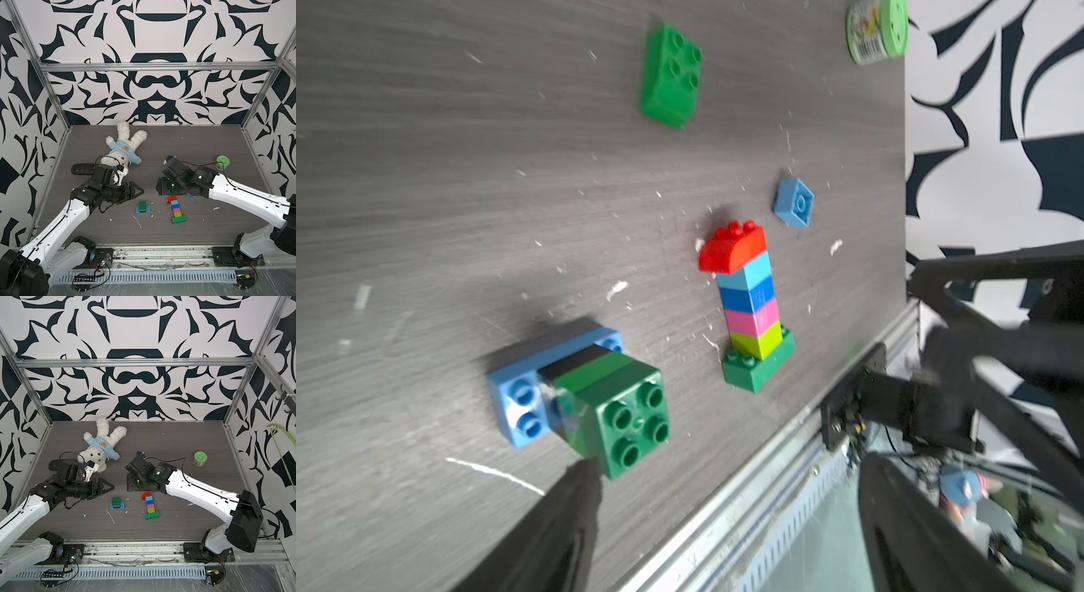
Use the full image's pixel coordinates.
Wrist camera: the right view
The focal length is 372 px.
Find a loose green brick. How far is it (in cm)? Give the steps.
Position in the image: (672, 77)
Edge pixels: (642, 72), (700, 79)
Span in pixels = √((700 - 642)² + (79 - 72)²) = 58 px
True span ≈ 3.6 cm
Depth = focal length × true span / span in pixels = 372 × 3.6 / 58 = 23.1 cm
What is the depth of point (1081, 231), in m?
0.582
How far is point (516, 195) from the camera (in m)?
0.185
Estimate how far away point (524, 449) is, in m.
0.194
